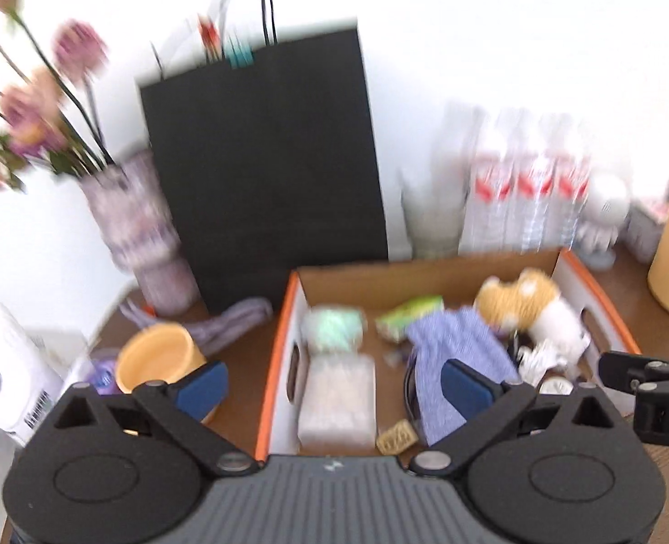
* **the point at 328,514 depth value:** 4.5 cm
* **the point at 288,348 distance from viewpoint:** 31.3 cm
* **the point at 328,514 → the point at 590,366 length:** 36.8 cm
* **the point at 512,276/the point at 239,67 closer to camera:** the point at 239,67
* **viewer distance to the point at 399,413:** 29.6 cm
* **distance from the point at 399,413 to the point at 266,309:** 20.8 cm
